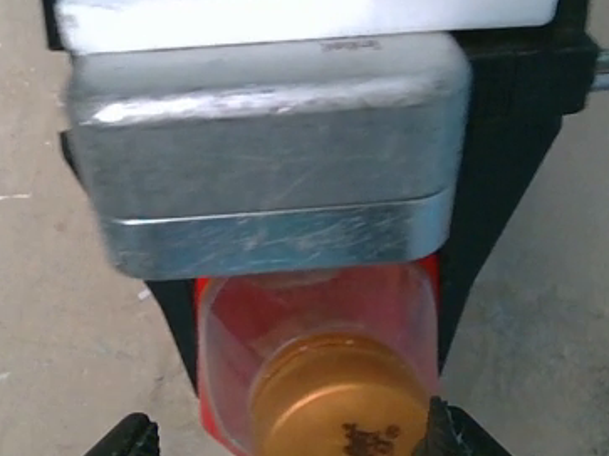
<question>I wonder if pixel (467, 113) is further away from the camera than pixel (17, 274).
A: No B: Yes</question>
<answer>A</answer>
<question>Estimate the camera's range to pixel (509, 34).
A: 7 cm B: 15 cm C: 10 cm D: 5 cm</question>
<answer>A</answer>
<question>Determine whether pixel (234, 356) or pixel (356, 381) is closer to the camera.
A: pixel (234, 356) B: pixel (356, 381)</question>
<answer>B</answer>
